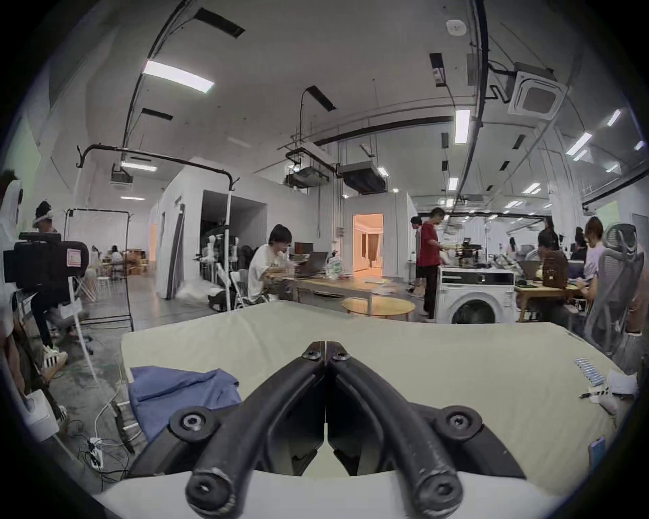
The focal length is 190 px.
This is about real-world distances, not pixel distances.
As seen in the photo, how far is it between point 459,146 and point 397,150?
98.00 inches

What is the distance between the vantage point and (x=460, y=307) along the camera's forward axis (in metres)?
1.11

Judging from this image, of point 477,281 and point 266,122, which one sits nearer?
point 477,281

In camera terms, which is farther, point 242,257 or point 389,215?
point 389,215

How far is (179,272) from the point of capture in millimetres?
3121

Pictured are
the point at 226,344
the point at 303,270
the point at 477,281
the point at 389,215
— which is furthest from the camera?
the point at 389,215

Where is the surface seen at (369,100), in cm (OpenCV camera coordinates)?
(125.9, -443.7, 406.6)

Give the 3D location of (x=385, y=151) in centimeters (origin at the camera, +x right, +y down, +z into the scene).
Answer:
(233.1, -417.4, 640.0)

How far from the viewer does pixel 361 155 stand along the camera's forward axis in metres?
6.75

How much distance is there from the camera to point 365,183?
562.2 cm

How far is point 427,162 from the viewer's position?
21.008ft

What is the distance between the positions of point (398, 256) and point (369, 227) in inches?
56.93

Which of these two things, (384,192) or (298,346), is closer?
(298,346)

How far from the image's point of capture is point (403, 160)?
6741mm

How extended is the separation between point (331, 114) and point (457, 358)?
6473mm

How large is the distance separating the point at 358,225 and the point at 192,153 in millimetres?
7239

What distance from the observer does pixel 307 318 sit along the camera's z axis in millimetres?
1049

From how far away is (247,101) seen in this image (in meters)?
3.92

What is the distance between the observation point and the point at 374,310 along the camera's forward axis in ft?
5.56

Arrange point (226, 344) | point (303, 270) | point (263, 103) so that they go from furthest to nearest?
1. point (263, 103)
2. point (303, 270)
3. point (226, 344)

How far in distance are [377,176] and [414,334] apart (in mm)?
5480

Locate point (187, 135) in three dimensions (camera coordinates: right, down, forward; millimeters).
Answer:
(-4847, -4381, 4681)

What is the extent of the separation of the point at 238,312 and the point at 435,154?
8351 millimetres
